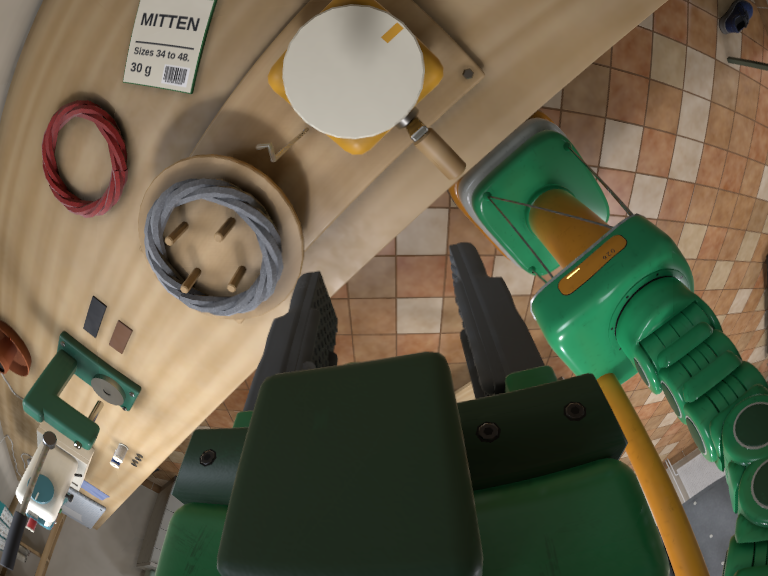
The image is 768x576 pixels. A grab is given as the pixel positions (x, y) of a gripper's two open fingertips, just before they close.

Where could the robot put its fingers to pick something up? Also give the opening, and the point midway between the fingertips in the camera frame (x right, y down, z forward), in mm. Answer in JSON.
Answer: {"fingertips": [[97, 190], [108, 218]], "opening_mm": 43, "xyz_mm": [-379, -113, 386]}

